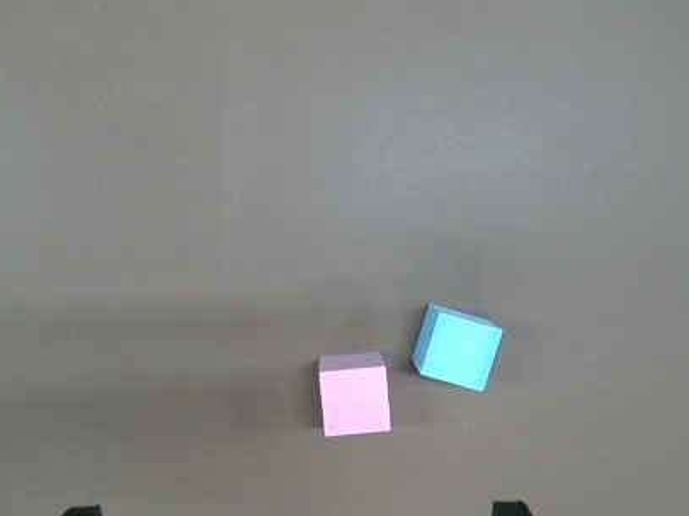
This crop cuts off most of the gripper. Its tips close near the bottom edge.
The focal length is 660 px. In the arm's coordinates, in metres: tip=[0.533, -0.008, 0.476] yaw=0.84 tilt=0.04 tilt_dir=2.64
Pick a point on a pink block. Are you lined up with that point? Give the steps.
Pink block: at (353, 394)
Where the gripper would land: (331, 299)
Error right in the image ≈ 0.019 m
Error up in the image ≈ -0.080 m
Image right, in the arm's axes = (cos(yaw), sin(yaw)) = (cos(0.84), sin(0.84)) = (0.667, 0.745)
Image up, in the arm's axes = (-sin(yaw), cos(yaw)) = (-0.745, 0.667)
Move = error right × image right + error up × image up = 0.019 × (0.667, 0.745) + (-0.080) × (-0.745, 0.667) = (0.072, -0.039) m
Target = tip + move = (0.533, -0.008) + (0.072, -0.039) = (0.605, -0.047) m
Length of the move = √(0.072² + (-0.039)²) = 0.082 m
Lined up (within 0.02 m)? 0.082 ≥ 0.02, so no
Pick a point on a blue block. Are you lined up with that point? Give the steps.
Blue block: at (458, 346)
Where the gripper would land: (331, 299)
Error right in the image ≈ 0.113 m
Error up in the image ≈ -0.038 m
Image right, in the arm's axes = (cos(yaw), sin(yaw)) = (cos(0.84), sin(0.84)) = (0.667, 0.745)
Image up, in the arm's axes = (-sin(yaw), cos(yaw)) = (-0.745, 0.667)
Move = error right × image right + error up × image up = 0.113 × (0.667, 0.745) + (-0.038) × (-0.745, 0.667) = (0.104, 0.059) m
Target = tip + move = (0.533, -0.008) + (0.104, 0.059) = (0.637, 0.051) m
Length of the move = √(0.104² + 0.059²) = 0.120 m
Lined up (within 0.02 m)? 0.120 ≥ 0.02, so no
